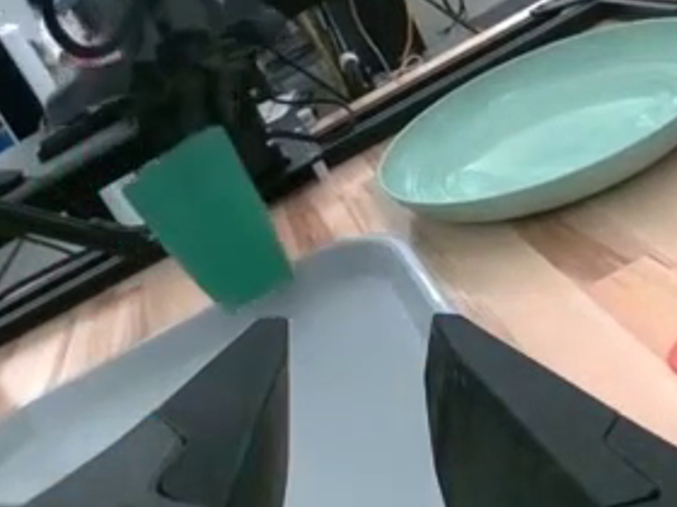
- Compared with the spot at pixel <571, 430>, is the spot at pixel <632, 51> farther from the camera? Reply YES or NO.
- YES.
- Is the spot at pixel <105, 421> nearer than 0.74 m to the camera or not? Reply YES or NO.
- YES.
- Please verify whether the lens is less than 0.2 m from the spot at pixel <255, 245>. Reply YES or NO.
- NO.
